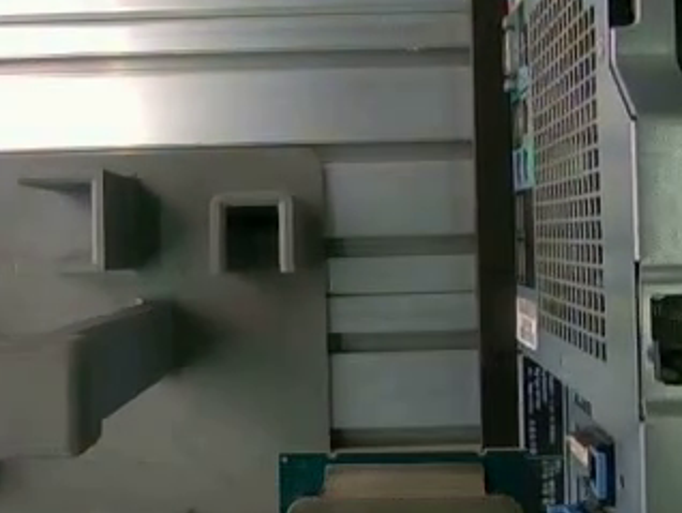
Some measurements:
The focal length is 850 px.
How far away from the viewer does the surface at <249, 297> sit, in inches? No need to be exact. Looks like 14 in.
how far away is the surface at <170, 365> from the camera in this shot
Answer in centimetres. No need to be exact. Looks like 35 cm.
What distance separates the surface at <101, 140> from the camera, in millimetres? Roughly 359 mm from the viewpoint.
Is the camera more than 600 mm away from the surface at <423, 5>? no
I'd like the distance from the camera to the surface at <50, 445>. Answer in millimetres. It's about 215 mm away.
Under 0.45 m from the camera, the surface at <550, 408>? yes
